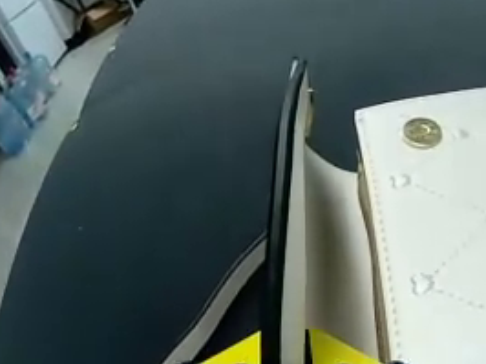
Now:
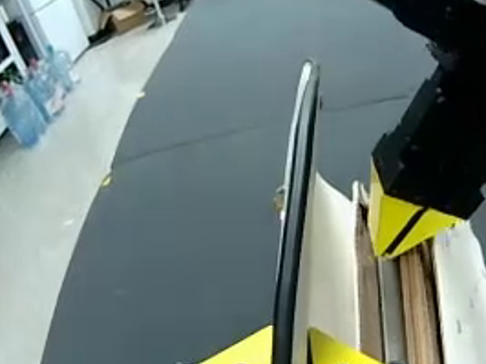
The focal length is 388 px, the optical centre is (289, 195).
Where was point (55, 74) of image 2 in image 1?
[35, 79]
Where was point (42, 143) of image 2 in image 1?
[29, 149]
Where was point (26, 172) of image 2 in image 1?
[15, 181]
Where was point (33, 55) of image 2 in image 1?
[11, 64]
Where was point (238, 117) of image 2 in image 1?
[214, 42]
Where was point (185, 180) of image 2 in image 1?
[158, 105]
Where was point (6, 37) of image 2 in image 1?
out of view
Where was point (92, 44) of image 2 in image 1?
[69, 48]
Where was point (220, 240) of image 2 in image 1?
[198, 150]
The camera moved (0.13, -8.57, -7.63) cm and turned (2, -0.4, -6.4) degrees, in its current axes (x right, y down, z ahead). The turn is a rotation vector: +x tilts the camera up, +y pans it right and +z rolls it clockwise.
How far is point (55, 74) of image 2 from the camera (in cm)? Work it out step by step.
In image 1: (35, 79)
Lens distortion: too large to triangulate
Estimated depth ≈ 322.2 cm
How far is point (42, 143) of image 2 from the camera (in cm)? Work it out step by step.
In image 1: (29, 149)
Lens distortion: too large to triangulate
Estimated depth ≈ 272.5 cm
